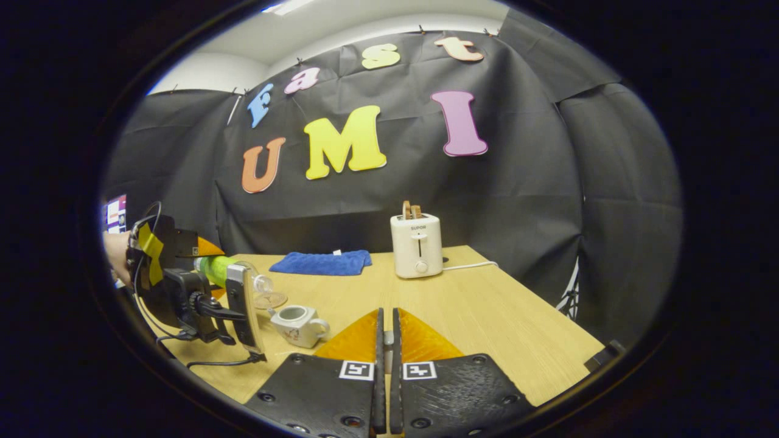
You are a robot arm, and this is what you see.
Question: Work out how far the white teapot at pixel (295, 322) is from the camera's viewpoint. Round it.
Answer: 23cm, roughly.

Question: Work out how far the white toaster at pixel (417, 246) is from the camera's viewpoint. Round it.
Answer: 48cm, roughly.

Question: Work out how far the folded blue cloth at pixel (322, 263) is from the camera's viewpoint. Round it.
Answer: 65cm, roughly.

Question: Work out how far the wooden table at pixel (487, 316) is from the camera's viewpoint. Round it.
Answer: 28cm, roughly.

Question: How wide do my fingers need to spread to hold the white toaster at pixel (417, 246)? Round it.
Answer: Around 12cm, I'd say.

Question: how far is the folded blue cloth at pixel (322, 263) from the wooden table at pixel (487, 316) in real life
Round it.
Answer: About 54cm apart.

